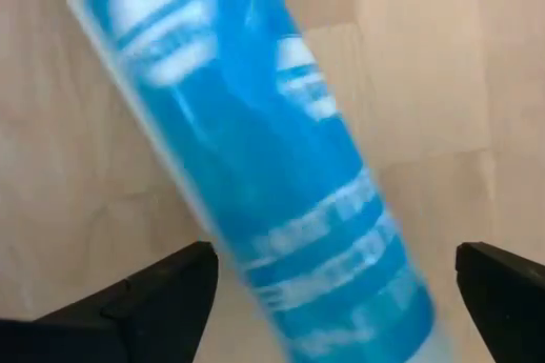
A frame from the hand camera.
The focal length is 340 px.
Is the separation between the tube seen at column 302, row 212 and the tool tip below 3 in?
Yes.
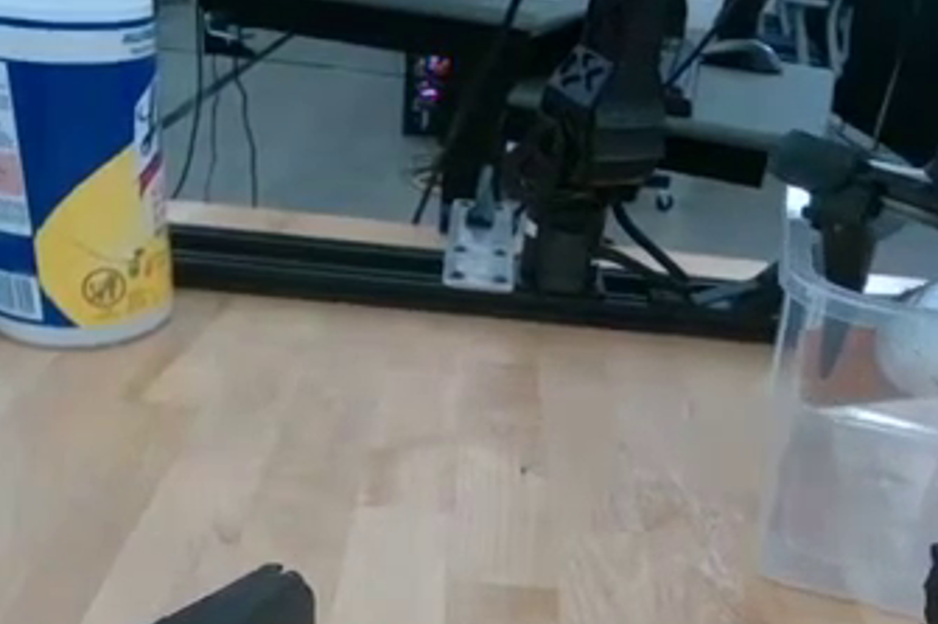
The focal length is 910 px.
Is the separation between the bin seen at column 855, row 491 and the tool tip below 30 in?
Yes.
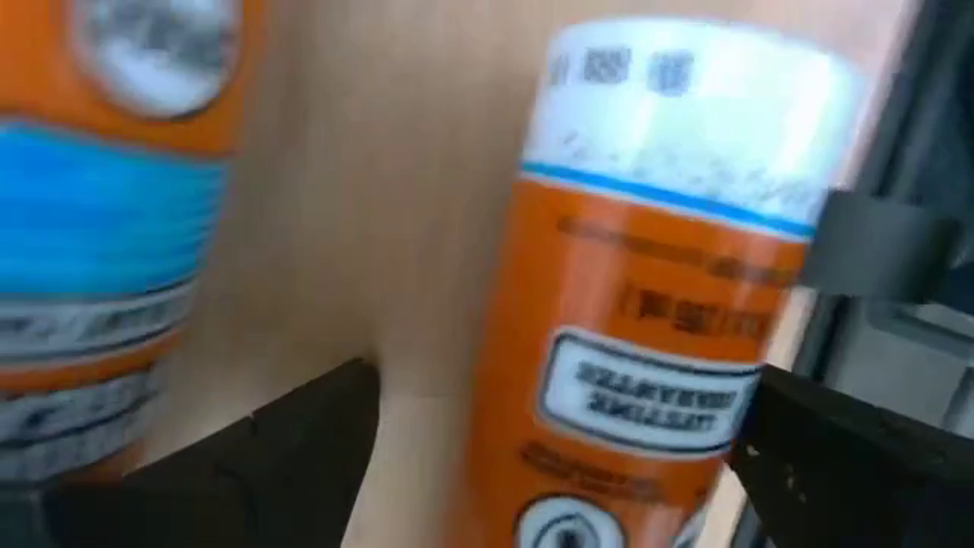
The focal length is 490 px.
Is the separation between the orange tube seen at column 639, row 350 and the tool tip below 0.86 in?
No.
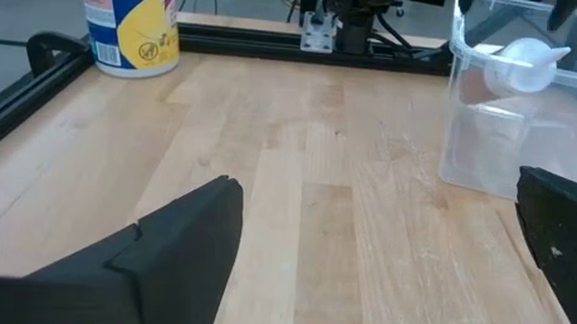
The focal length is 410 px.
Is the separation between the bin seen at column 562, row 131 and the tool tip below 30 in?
Yes.
